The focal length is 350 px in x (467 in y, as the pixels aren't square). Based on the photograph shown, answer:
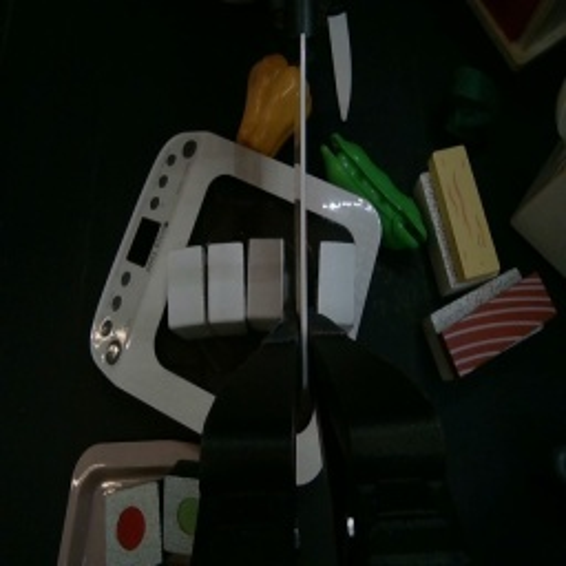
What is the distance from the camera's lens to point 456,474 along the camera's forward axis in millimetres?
244

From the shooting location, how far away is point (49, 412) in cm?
26.3

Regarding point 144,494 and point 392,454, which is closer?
point 392,454

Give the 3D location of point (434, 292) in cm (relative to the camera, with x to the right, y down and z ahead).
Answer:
(11.7, 0.7, 27.1)

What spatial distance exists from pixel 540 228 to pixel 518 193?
3.6cm

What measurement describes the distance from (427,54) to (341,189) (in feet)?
0.483

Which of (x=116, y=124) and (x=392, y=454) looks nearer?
(x=392, y=454)

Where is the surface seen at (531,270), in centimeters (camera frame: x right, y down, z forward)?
(19.4, -0.6, 27.0)

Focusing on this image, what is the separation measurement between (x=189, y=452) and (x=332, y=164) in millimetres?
189

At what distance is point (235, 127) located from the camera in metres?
0.307

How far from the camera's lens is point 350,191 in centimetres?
26.3

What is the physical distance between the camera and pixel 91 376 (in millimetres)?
268

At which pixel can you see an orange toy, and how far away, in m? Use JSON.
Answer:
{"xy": [273, 100], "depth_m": 0.271}

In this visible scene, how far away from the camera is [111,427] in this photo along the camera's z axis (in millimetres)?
260

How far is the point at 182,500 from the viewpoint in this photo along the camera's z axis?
0.221m

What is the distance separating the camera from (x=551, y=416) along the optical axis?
25.0cm

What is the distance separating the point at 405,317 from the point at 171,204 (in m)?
0.190

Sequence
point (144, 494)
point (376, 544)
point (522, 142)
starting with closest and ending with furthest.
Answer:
point (376, 544) < point (144, 494) < point (522, 142)

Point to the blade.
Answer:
(299, 135)
